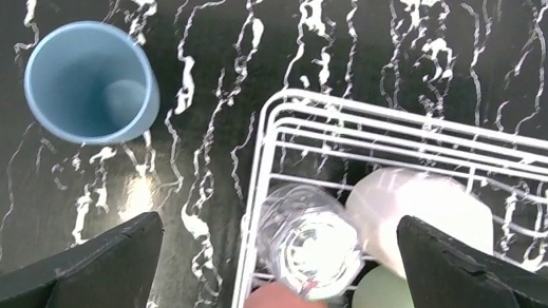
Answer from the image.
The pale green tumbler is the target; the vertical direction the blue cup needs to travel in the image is down.
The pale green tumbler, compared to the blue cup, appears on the right side in the image.
